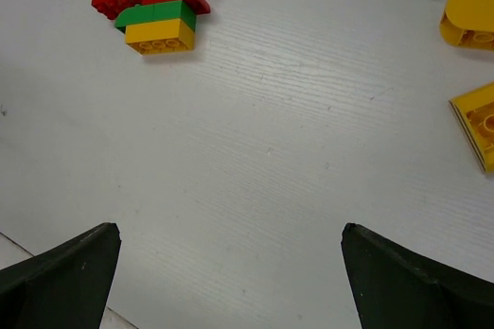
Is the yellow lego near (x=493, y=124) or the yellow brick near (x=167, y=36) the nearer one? the yellow lego
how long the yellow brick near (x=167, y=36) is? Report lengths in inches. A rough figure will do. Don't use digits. three inches
